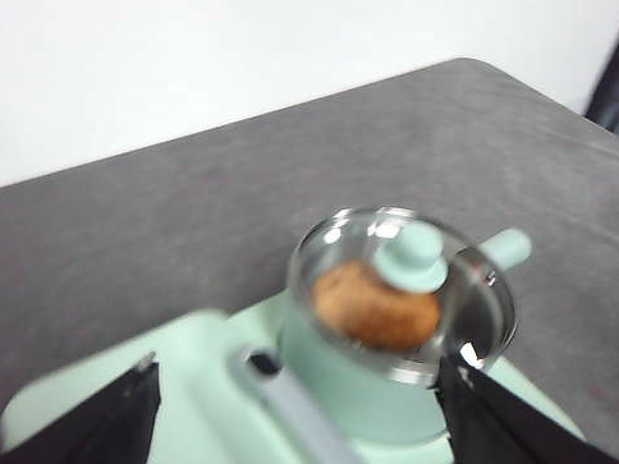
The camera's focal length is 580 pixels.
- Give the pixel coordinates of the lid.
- x=471, y=292
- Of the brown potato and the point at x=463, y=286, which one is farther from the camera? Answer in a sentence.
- The point at x=463, y=286 is deeper.
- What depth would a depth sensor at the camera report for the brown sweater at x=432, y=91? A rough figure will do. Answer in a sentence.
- I can't spot any brown sweater.
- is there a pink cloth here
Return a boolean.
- false
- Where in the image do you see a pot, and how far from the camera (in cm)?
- x=347, y=377, 38cm
